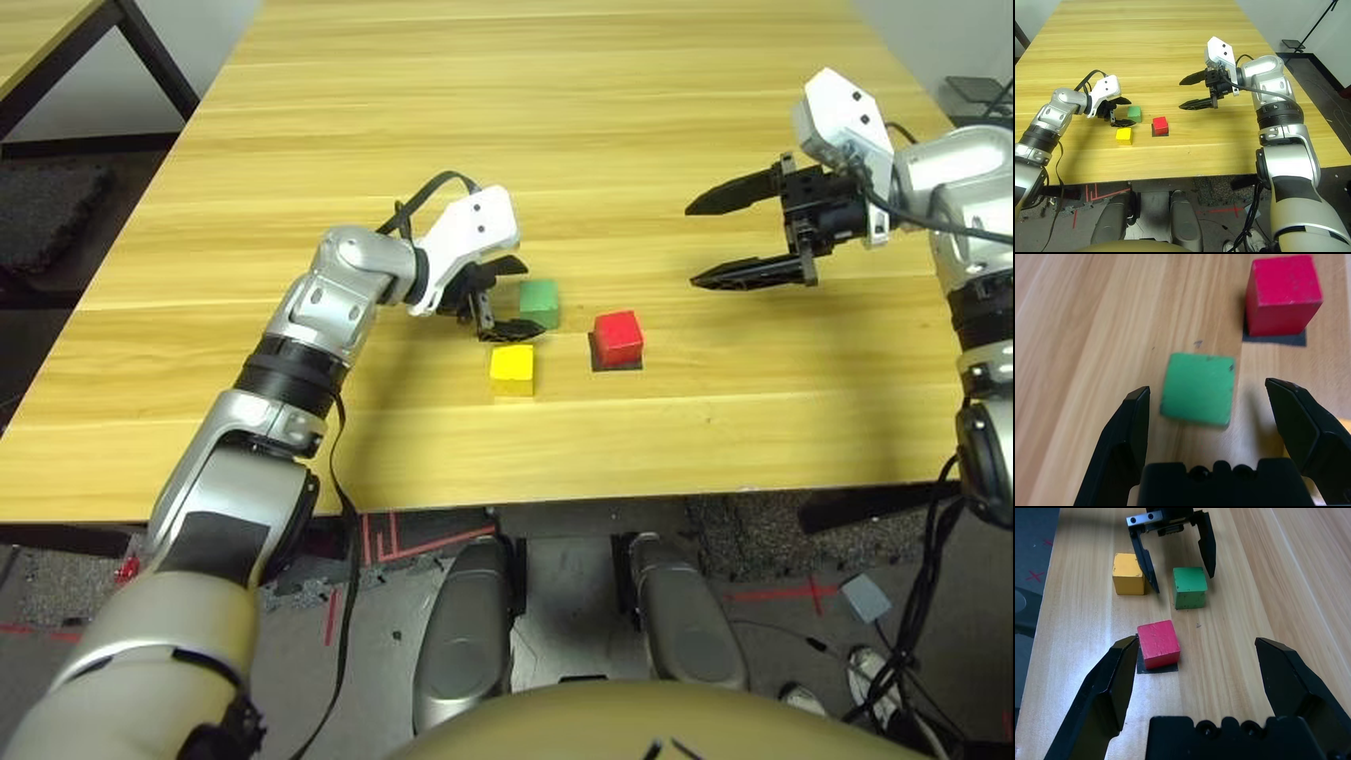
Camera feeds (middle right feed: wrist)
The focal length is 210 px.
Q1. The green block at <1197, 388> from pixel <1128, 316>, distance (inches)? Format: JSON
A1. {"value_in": 4}

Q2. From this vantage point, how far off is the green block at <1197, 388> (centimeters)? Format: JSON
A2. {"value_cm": 13}

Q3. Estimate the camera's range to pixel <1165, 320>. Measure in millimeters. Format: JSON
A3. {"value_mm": 192}

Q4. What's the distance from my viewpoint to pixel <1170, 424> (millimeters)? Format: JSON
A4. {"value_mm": 161}

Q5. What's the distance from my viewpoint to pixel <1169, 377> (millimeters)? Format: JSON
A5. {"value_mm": 137}

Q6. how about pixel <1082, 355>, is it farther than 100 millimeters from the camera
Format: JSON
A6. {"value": true}

